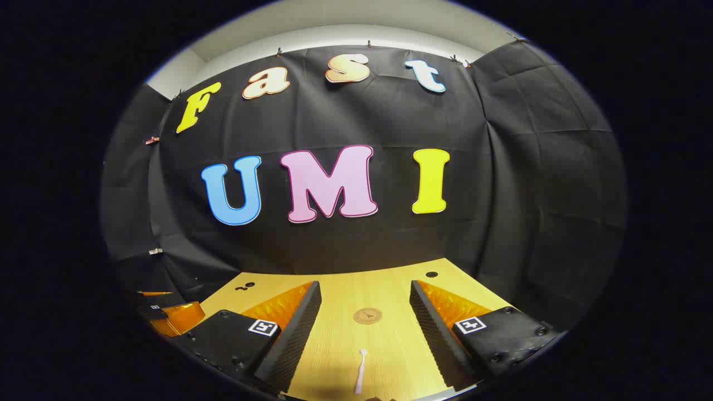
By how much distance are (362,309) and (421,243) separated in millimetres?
442

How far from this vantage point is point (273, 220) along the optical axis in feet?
2.293

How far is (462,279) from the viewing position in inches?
22.33

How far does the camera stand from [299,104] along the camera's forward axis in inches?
23.90

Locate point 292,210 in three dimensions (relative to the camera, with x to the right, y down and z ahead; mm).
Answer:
(-262, 19, 692)

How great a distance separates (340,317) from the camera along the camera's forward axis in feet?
1.545

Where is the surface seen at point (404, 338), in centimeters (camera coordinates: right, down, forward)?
(12.7, 39.9, 33.9)

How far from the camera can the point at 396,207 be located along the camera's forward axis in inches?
28.76

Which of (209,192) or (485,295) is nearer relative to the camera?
(485,295)

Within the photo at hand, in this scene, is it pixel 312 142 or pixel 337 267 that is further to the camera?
pixel 337 267

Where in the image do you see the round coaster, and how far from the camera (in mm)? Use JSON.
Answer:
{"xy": [367, 316], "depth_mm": 469}

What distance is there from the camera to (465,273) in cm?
60.4

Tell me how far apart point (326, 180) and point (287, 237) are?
0.330 metres

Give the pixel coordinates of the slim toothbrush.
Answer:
(361, 371)

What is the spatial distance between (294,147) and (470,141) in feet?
2.674

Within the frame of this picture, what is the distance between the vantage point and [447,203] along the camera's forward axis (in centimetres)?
73.9

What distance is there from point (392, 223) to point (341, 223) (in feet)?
0.714

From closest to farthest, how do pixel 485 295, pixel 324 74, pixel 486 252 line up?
pixel 485 295 → pixel 324 74 → pixel 486 252

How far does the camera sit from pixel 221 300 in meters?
0.497
